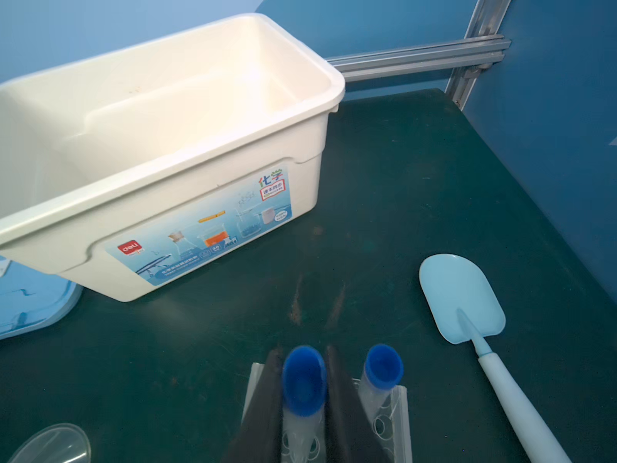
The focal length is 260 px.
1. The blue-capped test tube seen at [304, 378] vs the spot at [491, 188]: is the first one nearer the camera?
Yes.
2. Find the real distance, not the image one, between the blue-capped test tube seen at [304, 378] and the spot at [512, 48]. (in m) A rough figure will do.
0.56m.
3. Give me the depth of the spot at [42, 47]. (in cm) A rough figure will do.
37cm.
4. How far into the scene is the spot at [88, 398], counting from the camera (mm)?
261mm.
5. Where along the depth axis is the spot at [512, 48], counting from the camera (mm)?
410mm.
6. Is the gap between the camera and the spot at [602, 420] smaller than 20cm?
No.
